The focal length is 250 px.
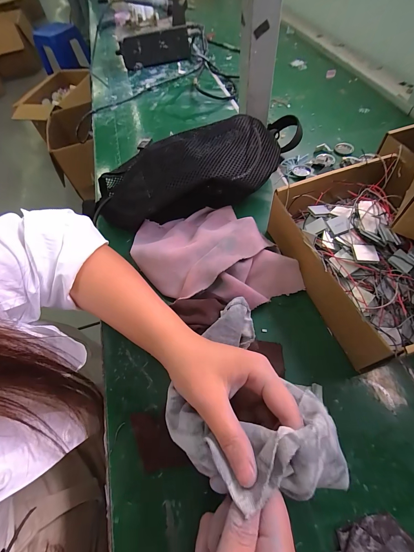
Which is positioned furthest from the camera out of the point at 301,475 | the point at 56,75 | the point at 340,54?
the point at 56,75

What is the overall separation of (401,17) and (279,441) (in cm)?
147.4

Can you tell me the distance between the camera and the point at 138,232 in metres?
0.35

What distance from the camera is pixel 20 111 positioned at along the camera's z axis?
1742 mm

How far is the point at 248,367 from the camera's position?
0.18m

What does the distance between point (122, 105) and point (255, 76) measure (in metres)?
0.35

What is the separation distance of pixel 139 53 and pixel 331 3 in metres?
0.69

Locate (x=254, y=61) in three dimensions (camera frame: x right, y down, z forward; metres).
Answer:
(0.065, -0.295, 0.347)

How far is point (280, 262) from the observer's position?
280 mm

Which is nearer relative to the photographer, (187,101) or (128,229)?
(128,229)

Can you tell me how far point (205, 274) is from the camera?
0.897ft

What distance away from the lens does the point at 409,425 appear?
225 millimetres

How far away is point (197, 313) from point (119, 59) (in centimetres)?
91.6

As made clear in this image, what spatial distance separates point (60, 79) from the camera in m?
2.14

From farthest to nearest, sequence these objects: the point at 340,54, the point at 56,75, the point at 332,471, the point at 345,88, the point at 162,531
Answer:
the point at 56,75, the point at 340,54, the point at 345,88, the point at 162,531, the point at 332,471

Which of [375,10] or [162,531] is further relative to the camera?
[375,10]

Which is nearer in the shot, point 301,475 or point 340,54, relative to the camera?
point 301,475

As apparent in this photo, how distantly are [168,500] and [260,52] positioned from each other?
514mm

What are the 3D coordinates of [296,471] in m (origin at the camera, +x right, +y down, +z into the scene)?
(0.054, 0.116, 0.150)

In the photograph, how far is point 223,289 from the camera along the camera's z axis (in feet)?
0.91

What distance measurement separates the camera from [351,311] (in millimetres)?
221

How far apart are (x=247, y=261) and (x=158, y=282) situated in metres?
0.11

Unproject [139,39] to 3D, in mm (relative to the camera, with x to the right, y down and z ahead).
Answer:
(-172, -601, 639)
